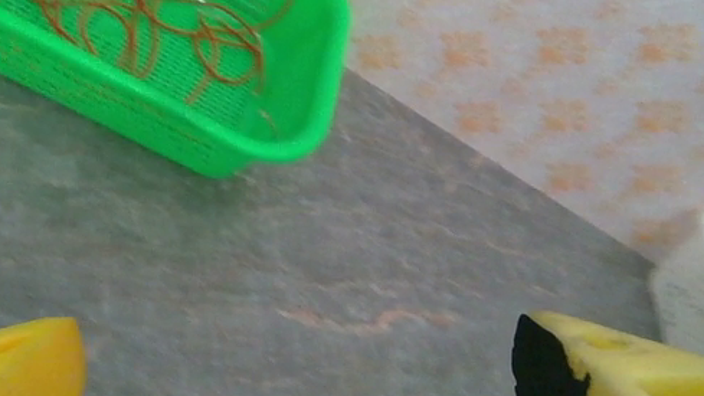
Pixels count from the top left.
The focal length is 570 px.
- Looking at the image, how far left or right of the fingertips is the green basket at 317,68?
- Roughly 2cm to the right.
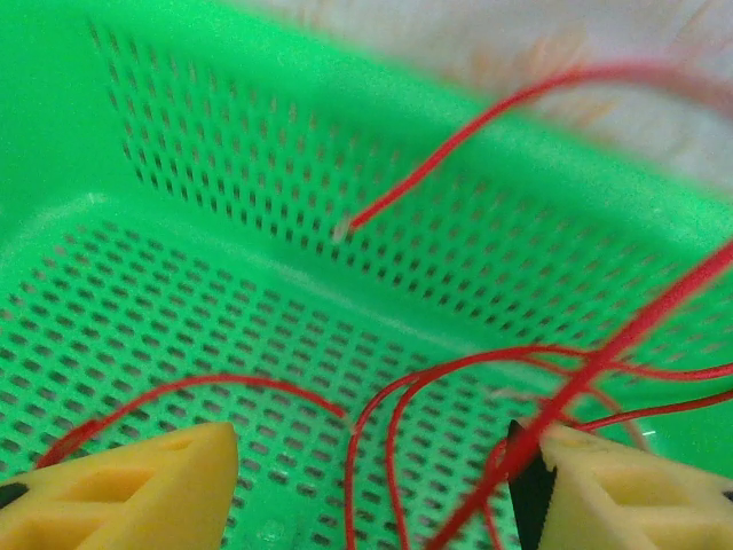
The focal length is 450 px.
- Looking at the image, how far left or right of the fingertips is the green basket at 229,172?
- Roughly 5cm to the left.
